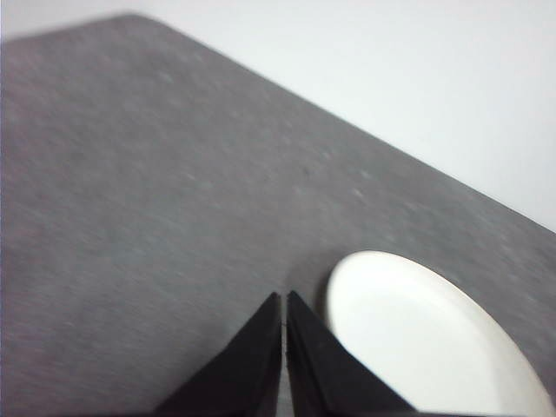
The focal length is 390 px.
Q1. alignment move for the white plate at pixel 426,340 (mm)? Digits only. Count right and up as positive.
A1. 120, -152

Q2. How much more must the gripper move forward for its fingers to be level with the white plate at pixel 426,340 (mm)? Digits only.
A2. 173

